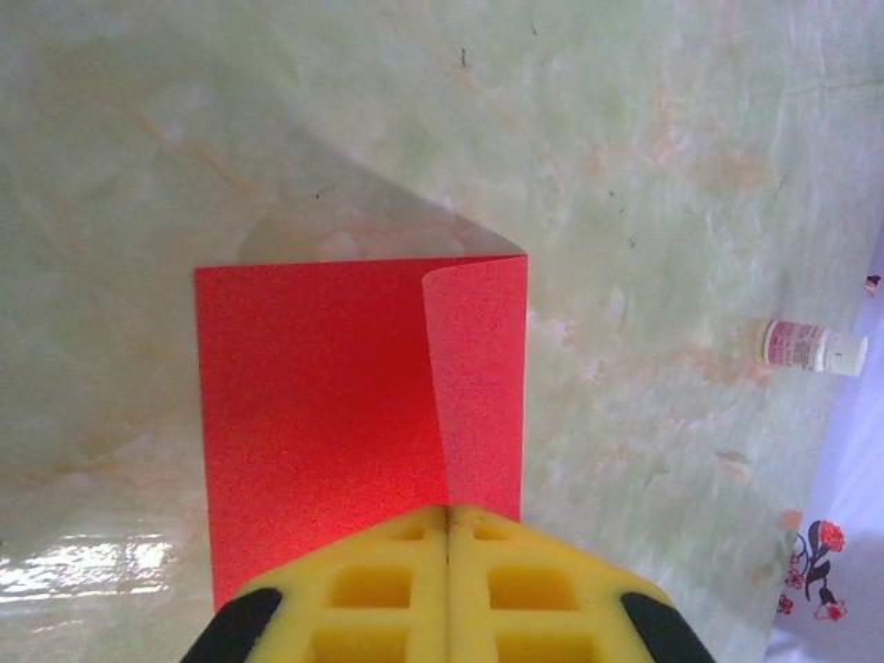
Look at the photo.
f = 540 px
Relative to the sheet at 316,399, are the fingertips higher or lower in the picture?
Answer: In the picture, the fingertips appear lower than the sheet at 316,399.
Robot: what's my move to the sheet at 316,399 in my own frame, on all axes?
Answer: The move is 2.9 centimeters to the left, 0.1 centimeters up and 2.8 centimeters forward.
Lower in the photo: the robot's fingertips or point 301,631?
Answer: In the photo, point 301,631 appears lower than the robot's fingertips.
